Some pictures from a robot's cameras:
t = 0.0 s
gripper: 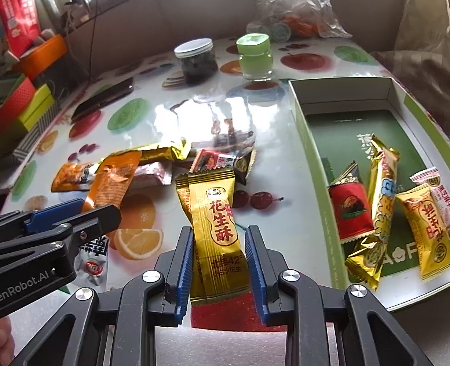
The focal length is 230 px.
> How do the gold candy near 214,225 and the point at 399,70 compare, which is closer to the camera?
the gold candy near 214,225
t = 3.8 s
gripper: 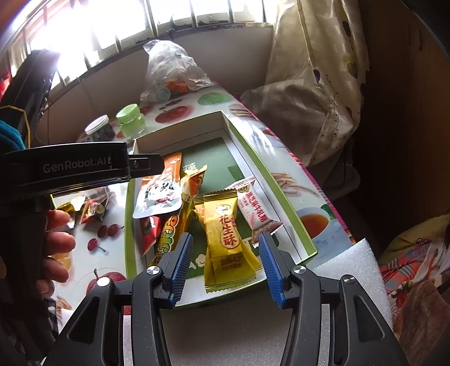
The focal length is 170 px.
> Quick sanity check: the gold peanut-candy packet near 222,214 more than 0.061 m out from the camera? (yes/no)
yes
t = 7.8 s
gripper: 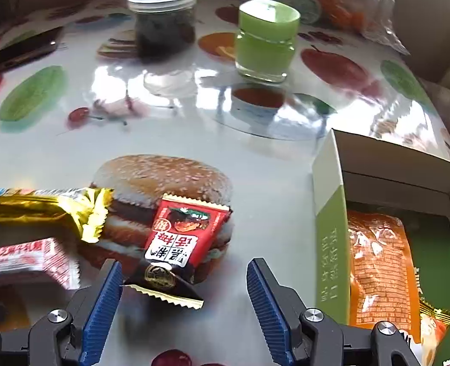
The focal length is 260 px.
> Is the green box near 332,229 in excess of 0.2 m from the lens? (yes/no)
no
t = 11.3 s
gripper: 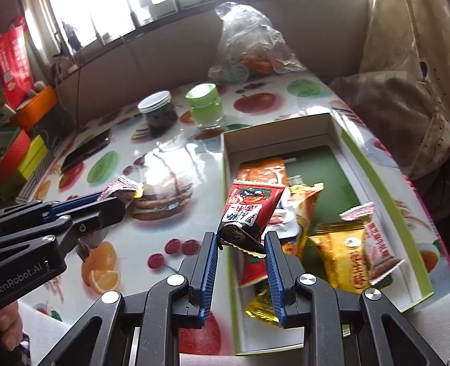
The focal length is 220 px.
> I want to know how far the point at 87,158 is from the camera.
0.440 m
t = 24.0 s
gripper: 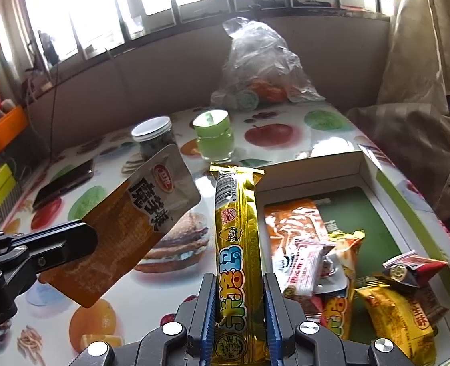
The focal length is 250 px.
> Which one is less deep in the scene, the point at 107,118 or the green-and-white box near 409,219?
the green-and-white box near 409,219
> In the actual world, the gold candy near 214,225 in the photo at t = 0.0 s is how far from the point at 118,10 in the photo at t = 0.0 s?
0.704 m
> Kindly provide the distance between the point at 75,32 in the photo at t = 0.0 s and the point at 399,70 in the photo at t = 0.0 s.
0.974 m
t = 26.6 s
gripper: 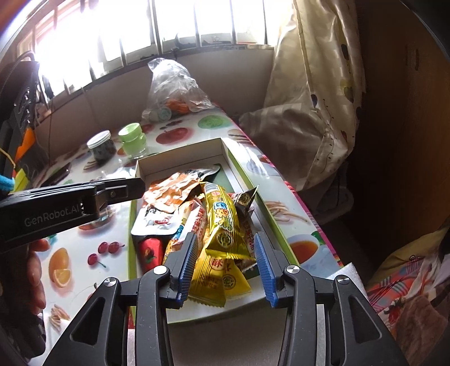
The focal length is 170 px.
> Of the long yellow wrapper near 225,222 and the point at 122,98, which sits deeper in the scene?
the point at 122,98
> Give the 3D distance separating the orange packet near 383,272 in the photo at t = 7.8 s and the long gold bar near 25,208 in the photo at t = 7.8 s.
0.204 m
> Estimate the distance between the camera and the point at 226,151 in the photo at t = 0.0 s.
0.240 m
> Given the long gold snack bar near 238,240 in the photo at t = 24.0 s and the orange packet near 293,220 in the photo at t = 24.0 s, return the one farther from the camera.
the orange packet
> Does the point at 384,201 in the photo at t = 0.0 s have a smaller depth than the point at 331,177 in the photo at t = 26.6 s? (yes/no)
yes
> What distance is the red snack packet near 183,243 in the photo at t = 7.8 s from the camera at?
0.122 m
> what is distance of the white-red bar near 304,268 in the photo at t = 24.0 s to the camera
0.152 m
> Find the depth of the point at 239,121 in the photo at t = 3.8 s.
0.295 m
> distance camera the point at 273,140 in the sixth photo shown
0.559 m
